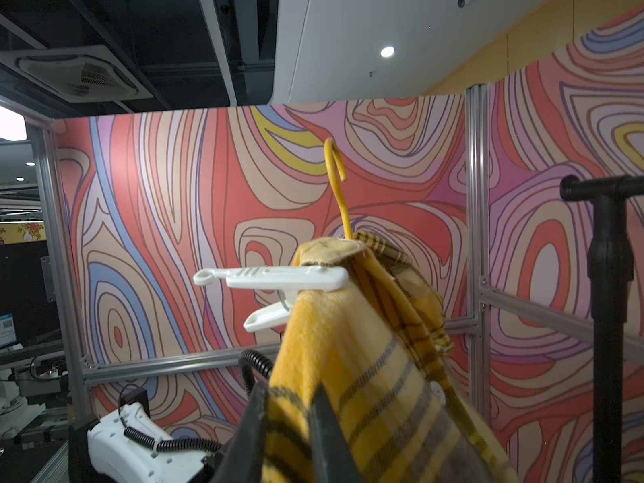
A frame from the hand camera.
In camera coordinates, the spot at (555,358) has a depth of sixty-four centimetres.
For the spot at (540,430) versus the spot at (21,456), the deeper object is the spot at (21,456).
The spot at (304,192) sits sixty-eight centimetres from the camera.
